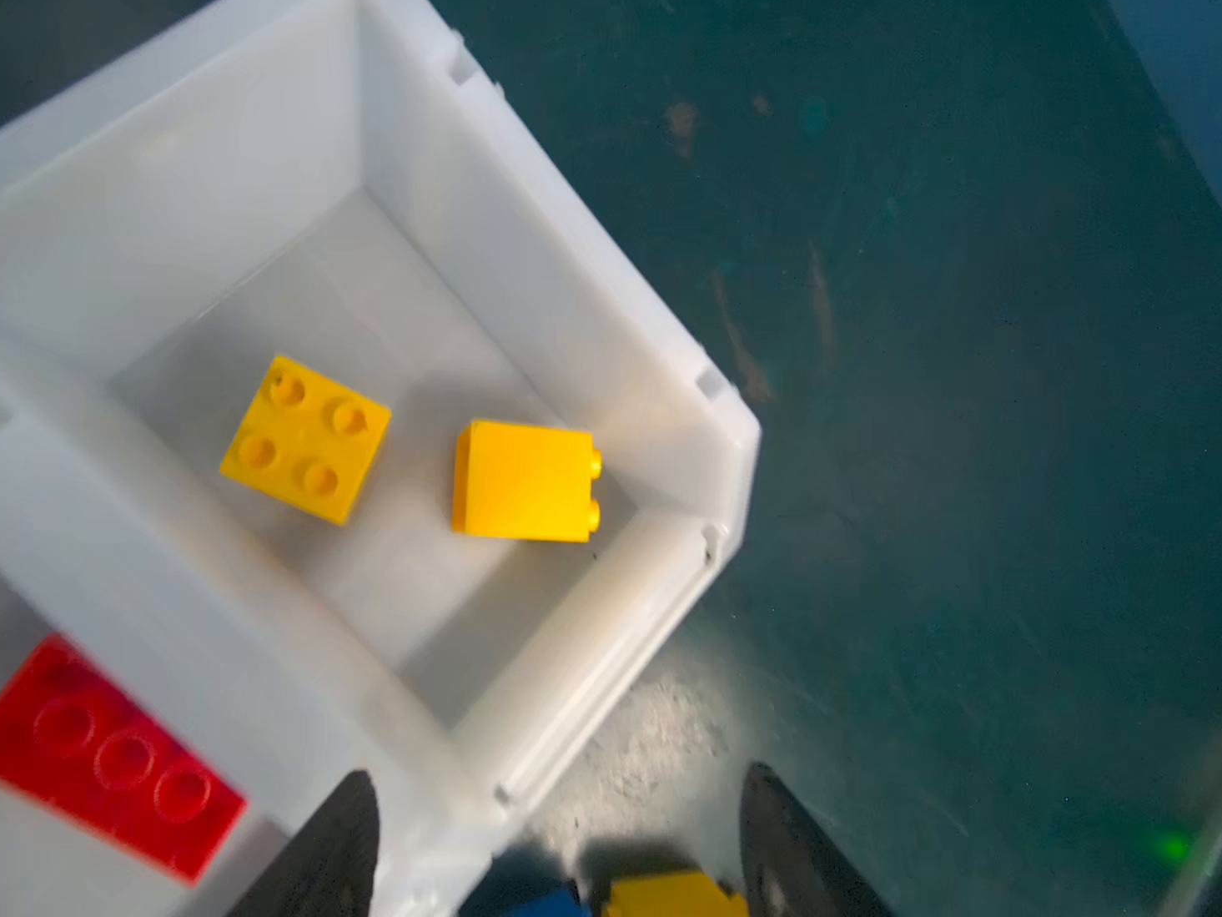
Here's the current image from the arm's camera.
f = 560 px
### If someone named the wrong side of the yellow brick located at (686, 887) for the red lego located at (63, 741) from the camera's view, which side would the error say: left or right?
right

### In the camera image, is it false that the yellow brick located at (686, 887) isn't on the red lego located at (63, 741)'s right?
yes

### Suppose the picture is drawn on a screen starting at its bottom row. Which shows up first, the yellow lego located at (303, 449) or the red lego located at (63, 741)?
the red lego

